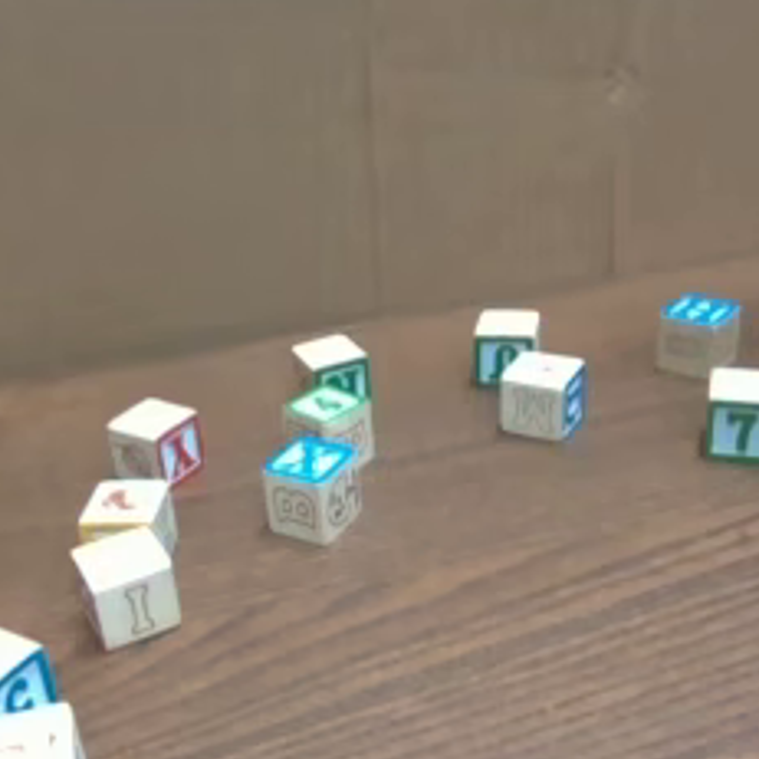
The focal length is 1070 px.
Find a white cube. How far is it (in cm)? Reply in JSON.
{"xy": [129, 576], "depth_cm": 38.4}
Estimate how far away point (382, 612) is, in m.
0.397
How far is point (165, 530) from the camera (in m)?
0.433
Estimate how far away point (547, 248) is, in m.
0.652
